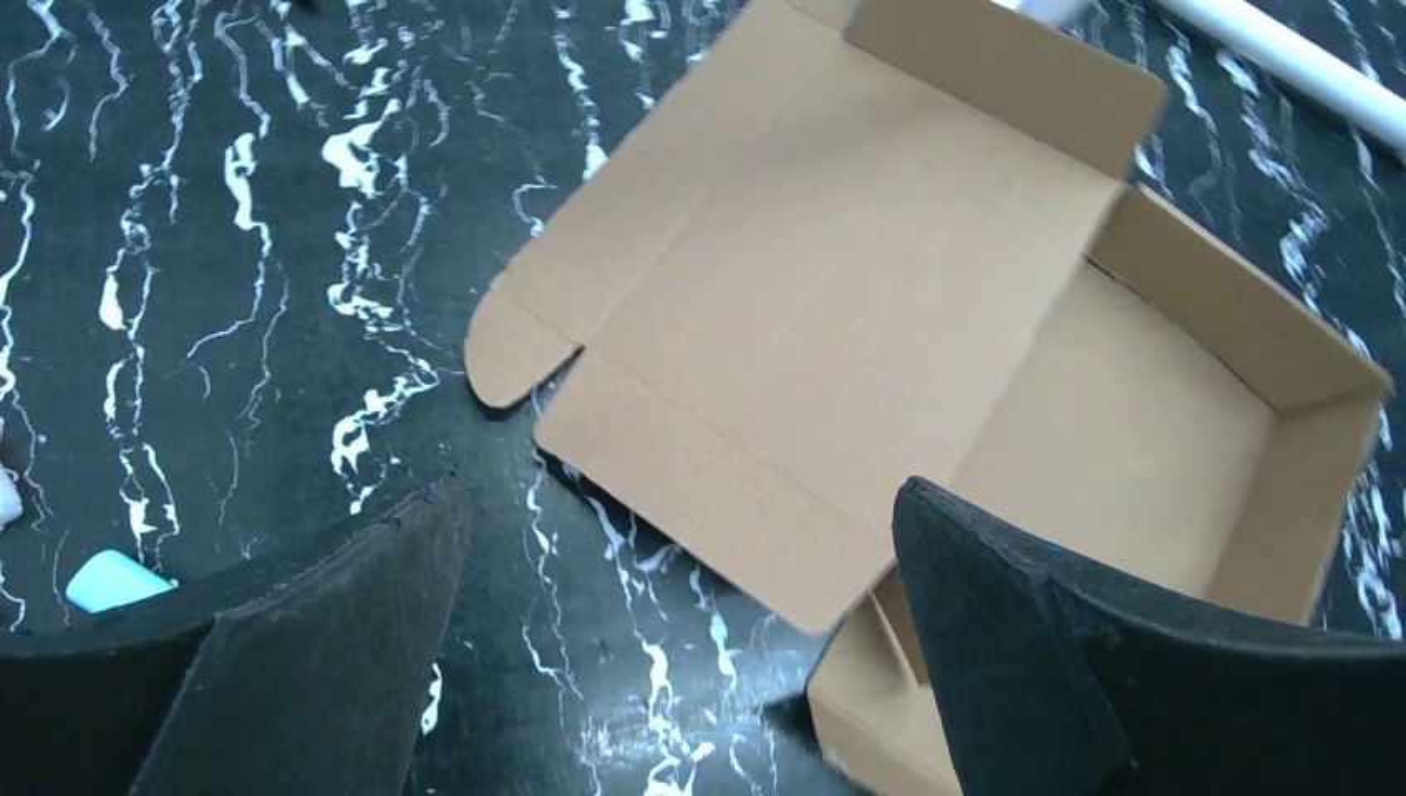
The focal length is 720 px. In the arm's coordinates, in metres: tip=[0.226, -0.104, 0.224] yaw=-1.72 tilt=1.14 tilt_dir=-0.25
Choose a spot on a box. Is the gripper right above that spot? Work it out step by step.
Box: pixel (836, 322)
Going straight down, the gripper lands at: (592, 546)
Offset right in the image ≈ 0.114 m
Offset up in the image ≈ 0.109 m
Image right, in the arm's axes = (cos(yaw), sin(yaw)) = (cos(-1.72), sin(-1.72)) = (-0.149, -0.989)
Image up, in the arm's axes = (-sin(yaw), cos(yaw)) = (0.989, -0.149)
Move = offset right × image right + offset up × image up = 0.114 × (-0.149, -0.989) + 0.109 × (0.989, -0.149) = (0.091, -0.129) m
New position = tip + move = (0.226, -0.104) + (0.091, -0.129) = (0.317, -0.233) m
Distance to move = √(0.091² + (-0.129)²) = 0.158 m
Lined up (within 0.02 m)? 0.158 ≥ 0.02, so no
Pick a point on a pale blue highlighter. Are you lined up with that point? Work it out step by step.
Pale blue highlighter: pixel (110, 584)
Going straight down, the gripper lands at: (592, 546)
Offset right in the image ≈ -0.199 m
Offset up in the image ≈ -0.019 m
Image right, in the arm's axes = (cos(yaw), sin(yaw)) = (cos(-1.72), sin(-1.72)) = (-0.149, -0.989)
Image up, in the arm's axes = (-sin(yaw), cos(yaw)) = (0.989, -0.149)
Move = offset right × image right + offset up × image up = -0.199 × (-0.149, -0.989) + (-0.019) × (0.989, -0.149) = (0.011, 0.200) m
New position = tip + move = (0.226, -0.104) + (0.011, 0.200) = (0.237, 0.096) m
Distance to move = √(0.011² + 0.200²) = 0.200 m
Lined up (within 0.02 m)? 0.200 ≥ 0.02, so no
